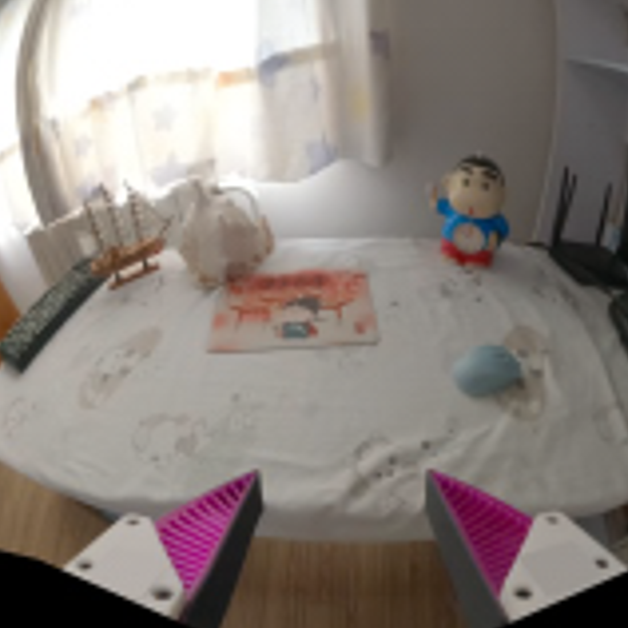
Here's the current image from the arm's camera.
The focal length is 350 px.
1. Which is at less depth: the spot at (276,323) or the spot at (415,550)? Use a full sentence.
In the comparison between the spot at (276,323) and the spot at (415,550), the closer to the camera is the spot at (276,323).
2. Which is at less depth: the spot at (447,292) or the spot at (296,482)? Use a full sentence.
In the comparison between the spot at (447,292) and the spot at (296,482), the closer to the camera is the spot at (296,482).
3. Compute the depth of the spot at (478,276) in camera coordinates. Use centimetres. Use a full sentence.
In camera coordinates, the spot at (478,276) has a depth of 61.5cm.
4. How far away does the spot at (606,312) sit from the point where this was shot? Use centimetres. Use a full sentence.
Looking through the camera, the spot at (606,312) is about 50.9cm away.
